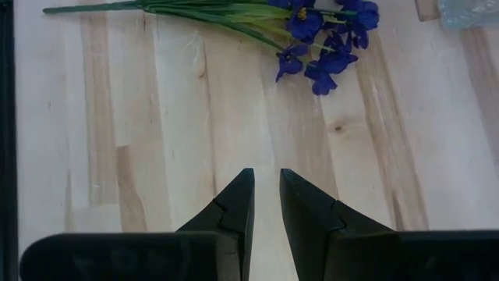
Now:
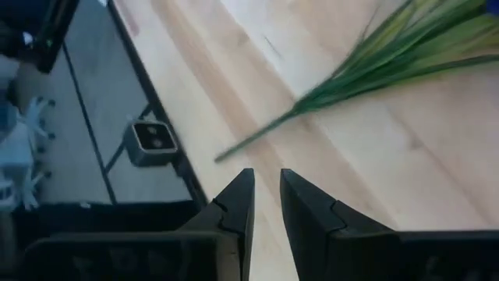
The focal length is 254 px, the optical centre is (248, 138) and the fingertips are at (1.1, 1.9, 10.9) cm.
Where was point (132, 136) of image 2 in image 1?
out of view
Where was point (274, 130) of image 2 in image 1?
[116, 12]
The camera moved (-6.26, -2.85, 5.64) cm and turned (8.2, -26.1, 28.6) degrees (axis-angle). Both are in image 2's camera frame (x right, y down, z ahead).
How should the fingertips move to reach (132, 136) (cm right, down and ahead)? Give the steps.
Match in image 1: out of view, so can't triangulate
Depth: about 26.6 cm
Right of the camera = (x - centre x) * depth / focal length = (132 - 248) * 26.6 / 254 = -12.1 cm
Down from the camera = (y - centre y) * depth / focal length = (136 - 138) * 26.6 / 254 = -0.2 cm
From the fingertips = (right, down, depth) - fingertips = (-12.1, -0.2, 26.6) - (1.1, 1.9, 10.9) = (-13.2, -2.1, 15.7) cm
Between the fingers? no
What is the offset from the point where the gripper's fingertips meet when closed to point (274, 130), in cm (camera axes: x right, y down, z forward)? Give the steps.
Match in image 1: (116, 12)
Lens distortion: small
With the camera's turn undone = (116, 12) rotated by (-8.2, 26.1, -28.6) degrees = (214, 106)
Shift in x = 214 - 274 = -60 px
Pixels from centre = 214 - 248 = -34 px
Depth = (focal length * move right - pixels from centre * move ahead) / shift = (254 * (-6.26) - (-34) * 5.64) / (-60) = (-1590.04 - (-191.76)) / (-60) = -1398.28 / (-60) = 23.3 cm
Right of the camera = (x - centre x) * depth / focal length = (274 - 248) * 23.3 / 254 = 2.4 cm
Down from the camera = (y - centre y) * depth / focal length = (130 - 138) * 23.3 / 254 = -0.7 cm
From the fingertips = (right, down, depth) - fingertips = (2.4, -0.7, 23.3) - (1.1, 1.9, 10.9) = (1.3, -2.6, 12.4) cm
Between the fingers? no
